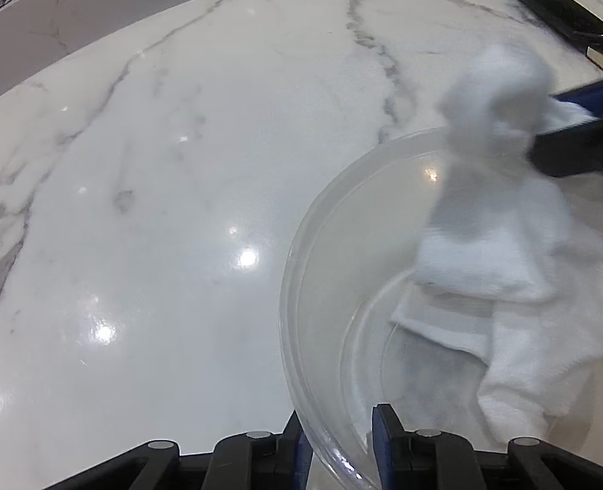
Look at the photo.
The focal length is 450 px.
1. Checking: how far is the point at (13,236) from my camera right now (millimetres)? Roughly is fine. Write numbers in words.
two hundred sixty-six millimetres
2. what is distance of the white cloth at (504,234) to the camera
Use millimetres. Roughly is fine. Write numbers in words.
one hundred forty-seven millimetres
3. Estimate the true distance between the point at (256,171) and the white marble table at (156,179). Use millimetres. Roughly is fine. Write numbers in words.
sixty-five millimetres
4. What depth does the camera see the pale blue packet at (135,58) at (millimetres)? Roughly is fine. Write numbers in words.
not in frame
